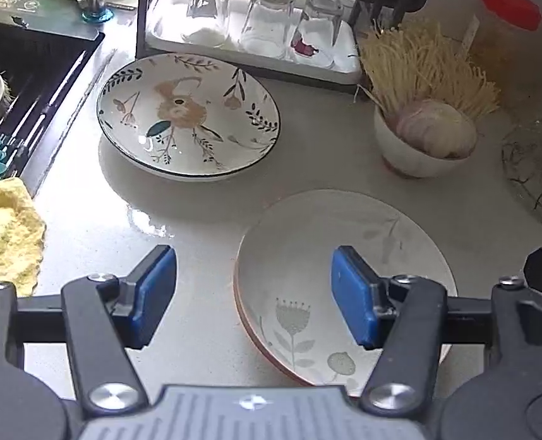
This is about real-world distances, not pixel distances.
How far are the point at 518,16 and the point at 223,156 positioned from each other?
44.6 cm

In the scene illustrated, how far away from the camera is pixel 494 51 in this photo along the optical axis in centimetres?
58.8

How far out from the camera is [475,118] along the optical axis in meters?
0.483

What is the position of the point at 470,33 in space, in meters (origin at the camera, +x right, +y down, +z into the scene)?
(0.295, -0.263, 0.609)

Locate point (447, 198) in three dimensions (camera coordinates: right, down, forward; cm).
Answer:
(20.3, -2.0, 52.0)

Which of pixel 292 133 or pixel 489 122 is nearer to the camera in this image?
pixel 292 133

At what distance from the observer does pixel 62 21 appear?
1.831ft

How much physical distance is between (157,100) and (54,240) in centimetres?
20.2

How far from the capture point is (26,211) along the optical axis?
14.82 inches

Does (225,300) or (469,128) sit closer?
(225,300)

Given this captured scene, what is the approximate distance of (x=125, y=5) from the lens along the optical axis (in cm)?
61.0

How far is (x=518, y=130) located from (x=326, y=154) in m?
0.257

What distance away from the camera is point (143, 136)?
18.21 inches

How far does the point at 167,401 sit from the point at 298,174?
0.432 meters

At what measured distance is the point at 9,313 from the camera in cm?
8.1

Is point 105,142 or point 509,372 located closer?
point 509,372

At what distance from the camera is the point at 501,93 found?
0.636 meters

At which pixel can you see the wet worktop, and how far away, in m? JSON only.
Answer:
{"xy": [155, 204], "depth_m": 0.425}
